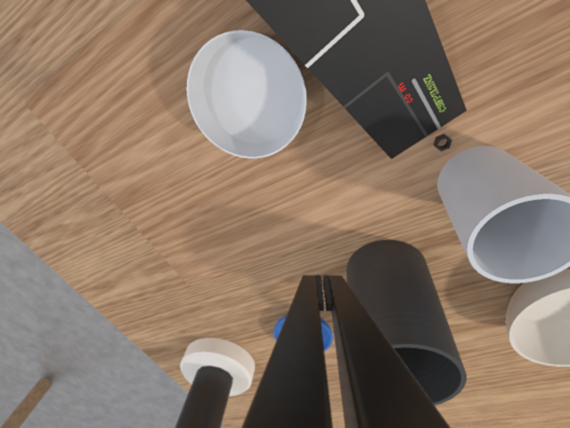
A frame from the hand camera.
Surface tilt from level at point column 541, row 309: 0 degrees
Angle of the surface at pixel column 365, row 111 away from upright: 57 degrees
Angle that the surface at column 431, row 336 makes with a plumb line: 0 degrees
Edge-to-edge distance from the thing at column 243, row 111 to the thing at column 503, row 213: 105 mm
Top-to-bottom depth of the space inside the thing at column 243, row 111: 19 mm
